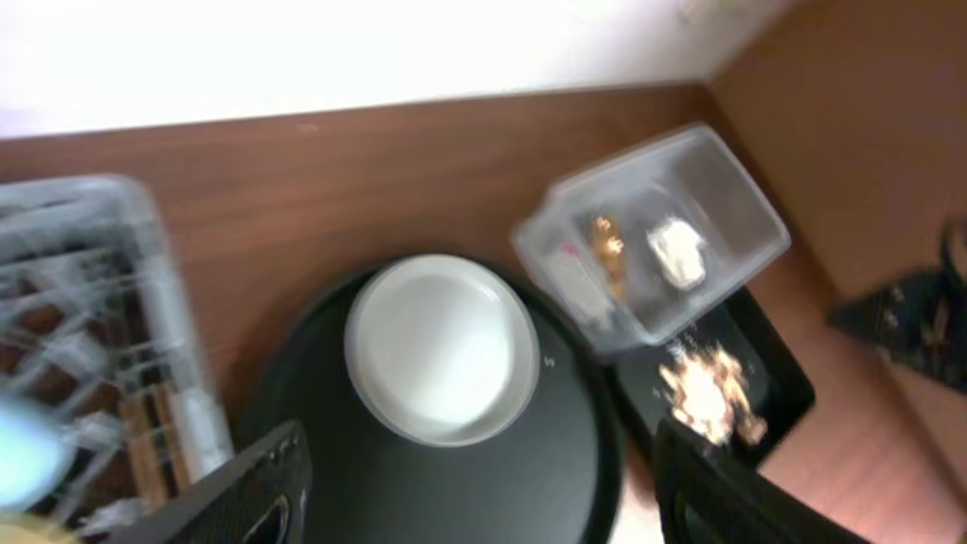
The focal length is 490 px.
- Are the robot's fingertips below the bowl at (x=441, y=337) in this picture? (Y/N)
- Y
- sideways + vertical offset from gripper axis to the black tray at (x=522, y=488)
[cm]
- 3.5 cm right and 31.4 cm down
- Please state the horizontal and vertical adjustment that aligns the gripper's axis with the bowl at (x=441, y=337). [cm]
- 4.2 cm left and 20.0 cm down
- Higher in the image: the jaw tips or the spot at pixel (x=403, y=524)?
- the jaw tips
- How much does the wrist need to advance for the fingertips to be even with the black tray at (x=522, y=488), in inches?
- 10.0 in
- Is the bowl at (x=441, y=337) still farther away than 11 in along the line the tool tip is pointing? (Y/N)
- Y
